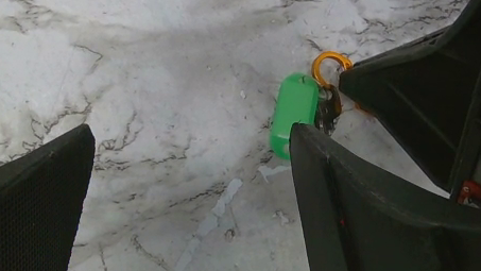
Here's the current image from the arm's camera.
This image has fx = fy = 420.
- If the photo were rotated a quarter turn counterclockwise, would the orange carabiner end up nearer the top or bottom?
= top
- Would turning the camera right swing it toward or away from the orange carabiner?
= toward
